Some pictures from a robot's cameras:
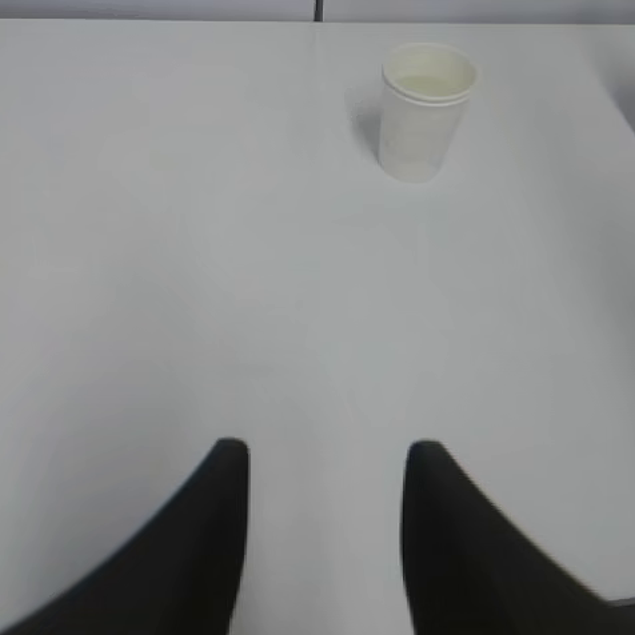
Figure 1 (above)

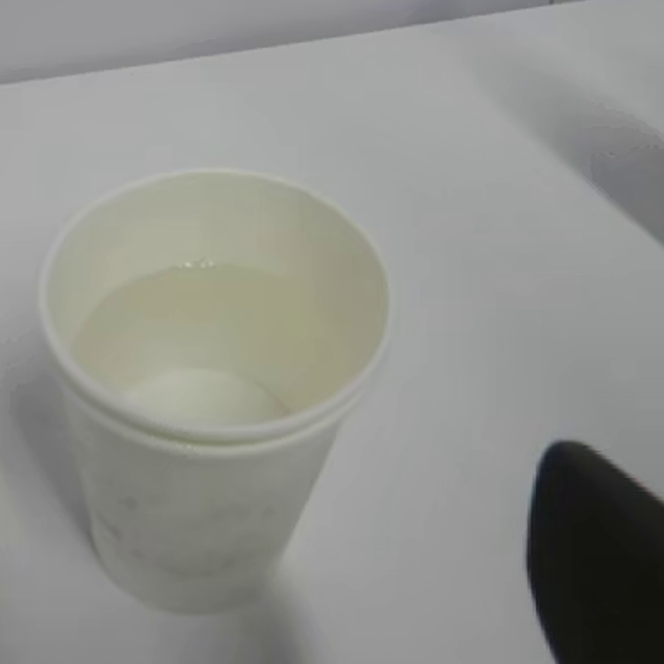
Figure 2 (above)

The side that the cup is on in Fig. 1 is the right.
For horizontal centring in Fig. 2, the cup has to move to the right.
